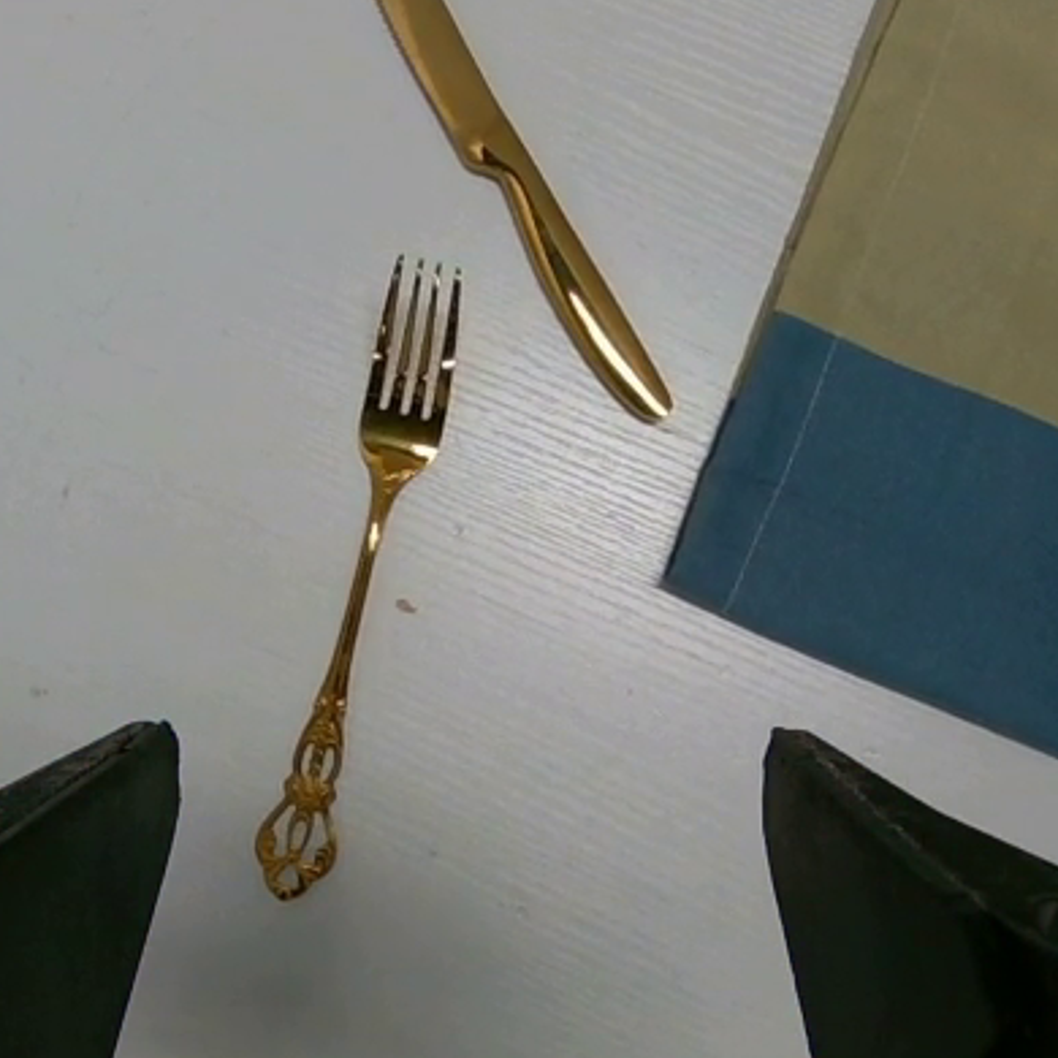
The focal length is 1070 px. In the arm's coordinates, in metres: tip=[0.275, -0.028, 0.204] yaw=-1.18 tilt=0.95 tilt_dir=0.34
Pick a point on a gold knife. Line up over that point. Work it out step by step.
Gold knife: at (424, 25)
Where the gripper would land: (448, 721)
Offset right in the picture ≈ -0.009 m
Offset up in the picture ≈ 0.224 m
Picture right, in the arm's axes = (cos(yaw), sin(yaw)) = (cos(-1.18), sin(-1.18)) = (0.381, -0.925)
Picture up, in the arm's axes = (-sin(yaw), cos(yaw)) = (0.925, 0.381)
Move = offset right * picture right + offset up * picture up = -0.009 * (0.381, -0.925) + 0.224 * (0.925, 0.381) = (0.204, 0.094) m
Target = tip + move = (0.275, -0.028) + (0.204, 0.094) = (0.479, 0.066) m
Distance to move = sqrt(0.204^2 + 0.094^2) = 0.225 m
Lined up to begin with (within 0.02 m)? 0.225 >= 0.02, so no
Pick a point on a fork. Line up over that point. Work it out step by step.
Fork: at (400, 416)
Where the gripper would land: (448, 721)
Offset right in the picture ≈ -0.016 m
Offset up in the picture ≈ 0.097 m
Picture right, in the arm's axes = (cos(yaw), sin(yaw)) = (cos(-1.18), sin(-1.18)) = (0.381, -0.925)
Picture up, in the arm's axes = (-sin(yaw), cos(yaw)) = (0.925, 0.381)
Move = offset right * picture right + offset up * picture up = -0.016 * (0.381, -0.925) + 0.097 * (0.925, 0.381) = (0.084, 0.052) m
Target = tip + move = (0.275, -0.028) + (0.084, 0.052) = (0.359, 0.024) m
Distance to move = sqrt(0.084^2 + 0.052^2) = 0.099 m
Lined up to begin with (within 0.02 m)? 0.099 >= 0.02, so no
